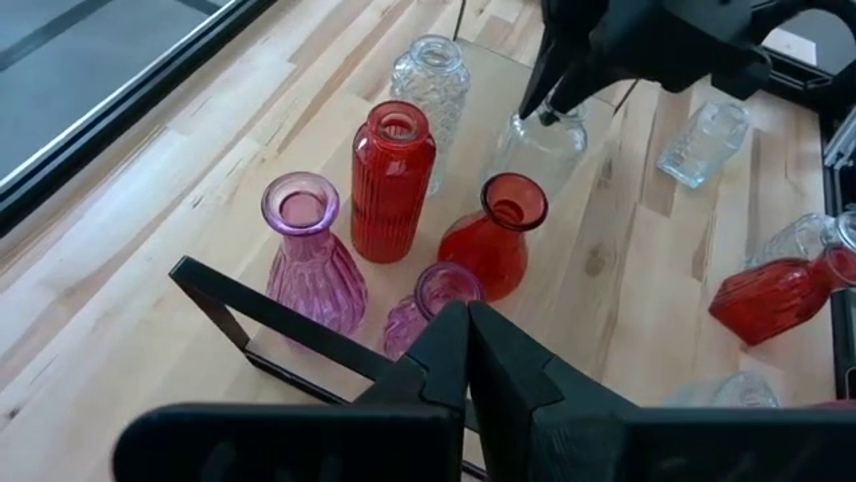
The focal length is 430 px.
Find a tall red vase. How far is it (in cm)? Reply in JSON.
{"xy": [393, 141], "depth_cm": 24.2}
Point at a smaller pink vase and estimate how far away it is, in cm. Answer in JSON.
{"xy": [447, 283], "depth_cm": 22.5}
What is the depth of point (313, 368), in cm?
30.0
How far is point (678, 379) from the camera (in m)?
0.389
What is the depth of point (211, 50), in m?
0.486
